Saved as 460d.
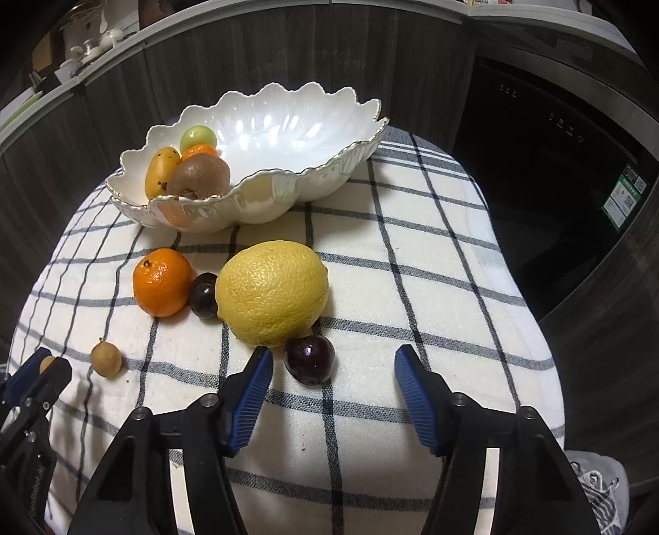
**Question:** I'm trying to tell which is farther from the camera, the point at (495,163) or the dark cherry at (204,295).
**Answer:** the point at (495,163)

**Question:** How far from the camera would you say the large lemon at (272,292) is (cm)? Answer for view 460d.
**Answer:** ~11.1 cm

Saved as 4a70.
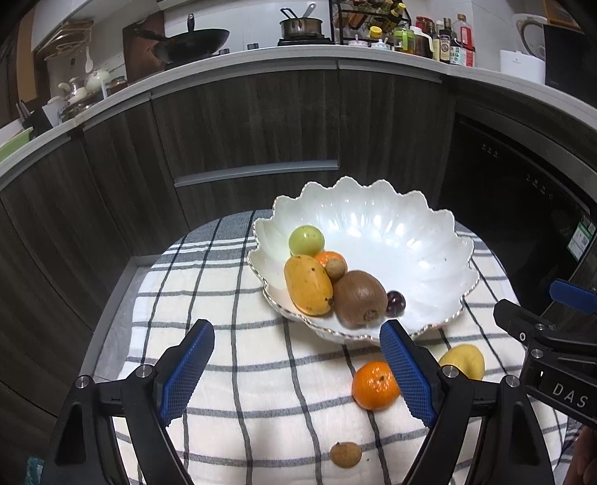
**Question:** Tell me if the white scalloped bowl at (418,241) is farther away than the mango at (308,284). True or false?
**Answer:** true

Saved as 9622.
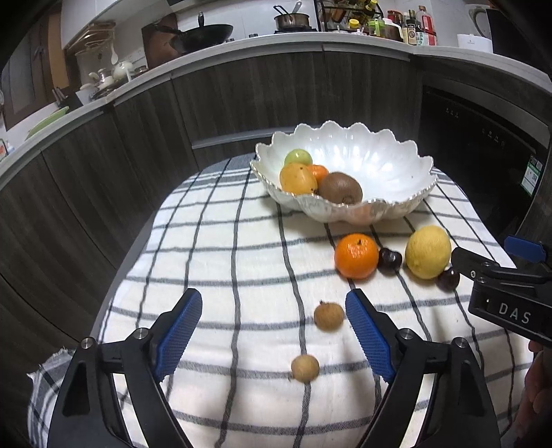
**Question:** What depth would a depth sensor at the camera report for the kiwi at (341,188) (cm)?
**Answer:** ~24.5 cm

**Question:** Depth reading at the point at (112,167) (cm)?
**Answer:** ~75.7 cm

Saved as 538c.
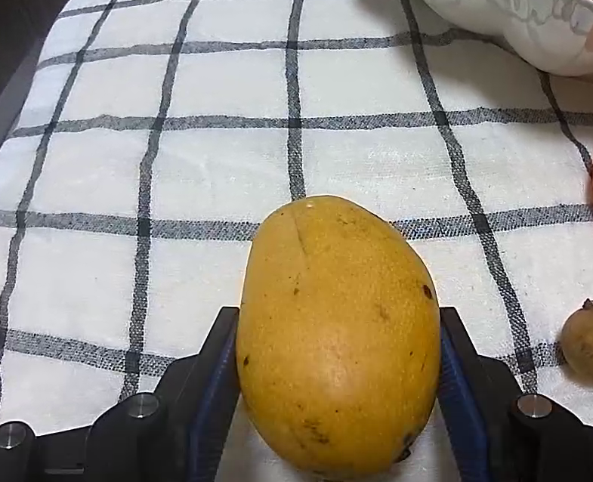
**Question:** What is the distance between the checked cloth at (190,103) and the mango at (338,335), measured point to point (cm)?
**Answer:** ~14.6 cm

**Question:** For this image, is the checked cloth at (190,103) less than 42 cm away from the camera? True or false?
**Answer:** true

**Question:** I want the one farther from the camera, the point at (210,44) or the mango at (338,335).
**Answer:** the point at (210,44)

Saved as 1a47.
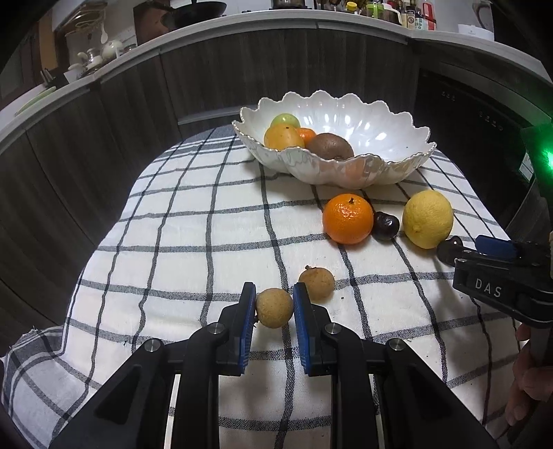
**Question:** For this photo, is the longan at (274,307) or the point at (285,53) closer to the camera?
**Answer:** the longan at (274,307)

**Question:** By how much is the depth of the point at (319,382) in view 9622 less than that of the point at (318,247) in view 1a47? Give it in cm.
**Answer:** 5.2 cm

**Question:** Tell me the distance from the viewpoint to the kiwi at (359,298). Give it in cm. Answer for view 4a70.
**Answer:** ~23.0 cm

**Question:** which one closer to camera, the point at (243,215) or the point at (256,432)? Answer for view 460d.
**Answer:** the point at (256,432)

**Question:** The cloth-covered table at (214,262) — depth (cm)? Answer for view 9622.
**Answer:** ~25.2 cm

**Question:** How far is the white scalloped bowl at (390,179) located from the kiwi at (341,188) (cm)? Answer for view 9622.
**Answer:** ~14.8 cm

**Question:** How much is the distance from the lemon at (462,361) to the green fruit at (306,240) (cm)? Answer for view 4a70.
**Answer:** ~22.9 cm

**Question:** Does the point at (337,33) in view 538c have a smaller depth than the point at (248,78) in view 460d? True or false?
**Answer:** true

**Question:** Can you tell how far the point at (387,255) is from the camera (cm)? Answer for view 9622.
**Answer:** ~20.1 cm

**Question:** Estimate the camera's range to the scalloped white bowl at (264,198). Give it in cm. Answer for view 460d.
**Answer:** ~14.0 cm

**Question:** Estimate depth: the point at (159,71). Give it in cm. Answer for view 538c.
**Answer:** ~21.5 cm

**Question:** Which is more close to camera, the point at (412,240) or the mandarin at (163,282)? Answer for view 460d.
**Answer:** the mandarin at (163,282)

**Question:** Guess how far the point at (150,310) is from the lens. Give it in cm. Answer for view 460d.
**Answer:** ~13.5 cm

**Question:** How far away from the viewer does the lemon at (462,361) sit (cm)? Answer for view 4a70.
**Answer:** ~16.3 cm

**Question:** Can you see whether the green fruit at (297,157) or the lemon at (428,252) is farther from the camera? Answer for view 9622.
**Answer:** the green fruit

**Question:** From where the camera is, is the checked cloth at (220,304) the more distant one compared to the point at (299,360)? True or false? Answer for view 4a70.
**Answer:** true

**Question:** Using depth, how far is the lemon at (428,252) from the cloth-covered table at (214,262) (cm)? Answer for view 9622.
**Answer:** ~24.0 cm

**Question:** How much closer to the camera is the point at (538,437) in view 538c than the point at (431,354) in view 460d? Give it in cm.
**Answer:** 7.5 cm

